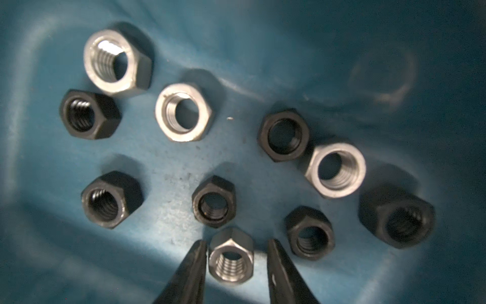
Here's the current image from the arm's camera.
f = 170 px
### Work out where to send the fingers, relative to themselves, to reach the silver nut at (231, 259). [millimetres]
4 mm left, 7 mm down and 1 mm back to get there.

